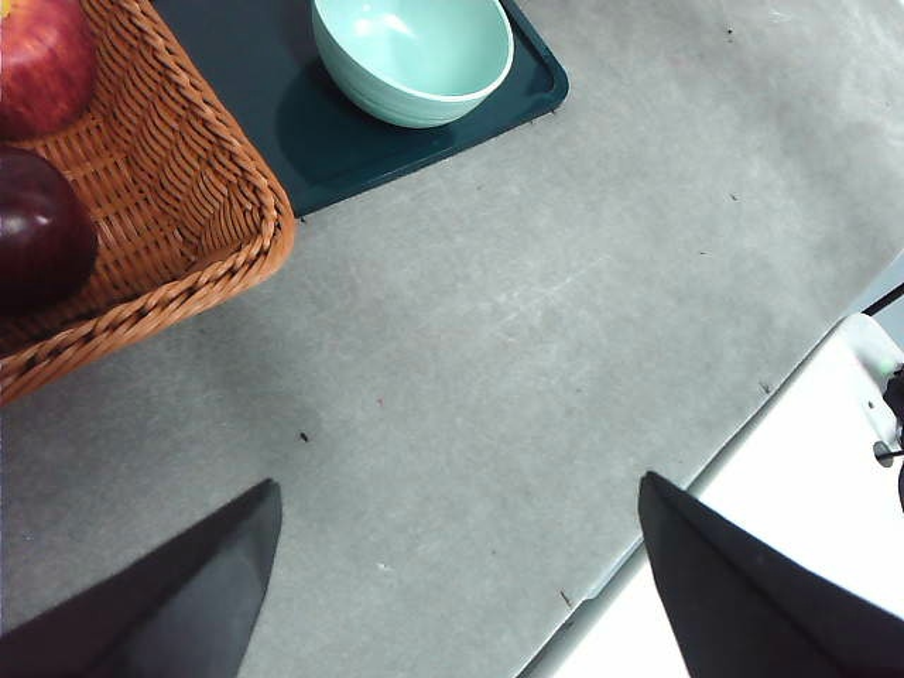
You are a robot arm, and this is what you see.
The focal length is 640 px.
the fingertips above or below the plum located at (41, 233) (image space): below
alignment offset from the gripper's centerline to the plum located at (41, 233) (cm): left by 15.8, then up by 2.4
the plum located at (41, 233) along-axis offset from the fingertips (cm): 13.3
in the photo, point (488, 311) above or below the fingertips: above
